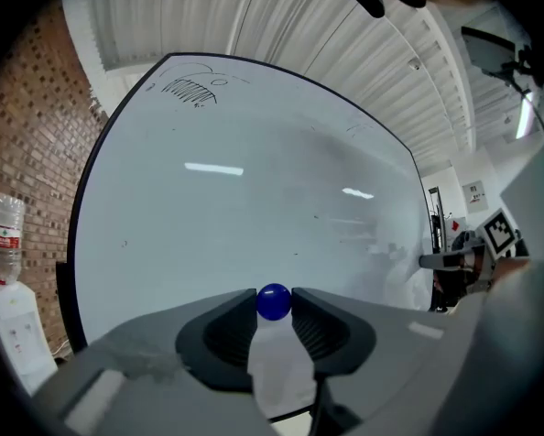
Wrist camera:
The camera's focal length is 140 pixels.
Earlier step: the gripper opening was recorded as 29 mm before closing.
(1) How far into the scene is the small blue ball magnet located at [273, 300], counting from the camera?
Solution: 0.097 meters.
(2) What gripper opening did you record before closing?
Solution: I recorded a gripper opening of 29 mm before closing.
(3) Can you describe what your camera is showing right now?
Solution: My gripper has a small round blue object at its fingertips in front of a large whiteboard with some dark marks on it, with a brick wall and plastic bottles off to the left.
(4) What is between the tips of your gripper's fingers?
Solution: A small round blue object is between my fingertips.
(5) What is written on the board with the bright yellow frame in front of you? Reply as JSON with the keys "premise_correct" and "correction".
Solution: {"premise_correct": false, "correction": "The board's frame is black, not bright yellow; near its top left there are dark scribbled lines rather than readable writing."}
